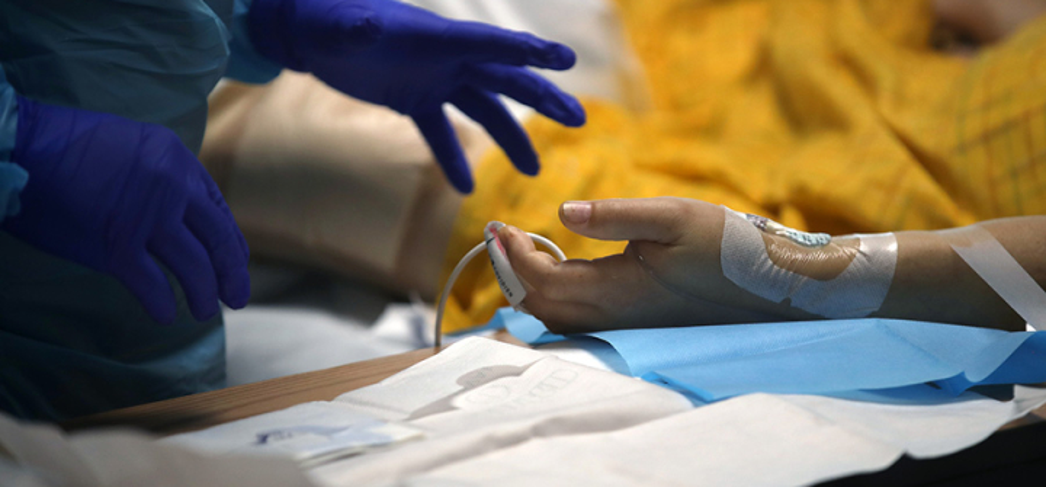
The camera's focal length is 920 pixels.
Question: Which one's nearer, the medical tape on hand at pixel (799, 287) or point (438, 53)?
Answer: medical tape on hand at pixel (799, 287)

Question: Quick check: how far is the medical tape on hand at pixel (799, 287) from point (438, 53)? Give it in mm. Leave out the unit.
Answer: 362

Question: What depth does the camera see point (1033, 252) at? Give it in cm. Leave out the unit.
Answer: 63.8

